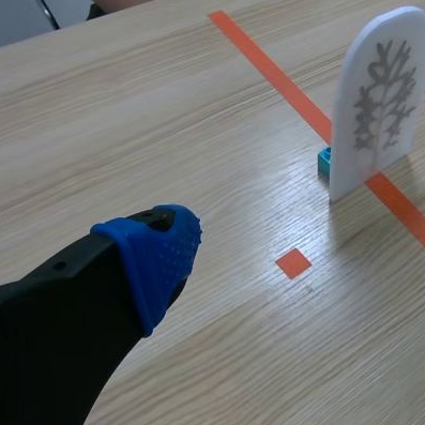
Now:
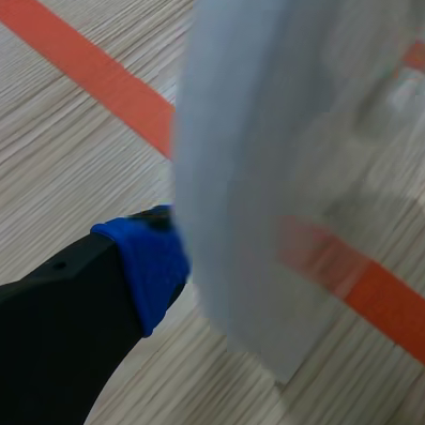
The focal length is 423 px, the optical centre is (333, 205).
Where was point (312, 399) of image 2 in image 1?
[340, 212]
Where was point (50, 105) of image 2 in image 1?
[256, 87]
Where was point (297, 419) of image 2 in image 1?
[332, 216]
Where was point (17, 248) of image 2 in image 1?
[233, 135]
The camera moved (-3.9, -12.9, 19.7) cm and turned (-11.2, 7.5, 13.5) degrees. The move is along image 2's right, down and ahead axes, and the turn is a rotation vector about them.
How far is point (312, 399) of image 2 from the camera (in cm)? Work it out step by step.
In image 1: (340, 212)
Lens distortion: small
Without the rotation = (340, 212) rotated by (11.2, -7.5, -13.5) degrees = (276, 134)
Shift in y = 134 - 399 = -265 px
Pixels from centre = 134 - 205 = -71 px
Depth = (focal length * move down - pixels from centre * move ahead) / shift = (423 * (-12.9) - (-71) * 19.7) / (-265) = (-5456.7 - (-1398.7)) / (-265) = -4058 / (-265) = 15.3 cm
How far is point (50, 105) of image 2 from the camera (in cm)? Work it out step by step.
In image 1: (256, 87)
Lens distortion: small
Without the rotation = (256, 87) rotated by (11.2, -7.5, -13.5) degrees = (150, 17)
Shift in x = 150 - 50 = 100 px
Pixels from centre = 150 - 333 = -183 px
Depth = (focal length * move right - pixels from centre * move ahead) / shift = (423 * (-3.9) - (-183) * 19.7) / 100 = (-1649.7 - (-3605.1)) / 100 = 1955.4 / 100 = 19.6 cm
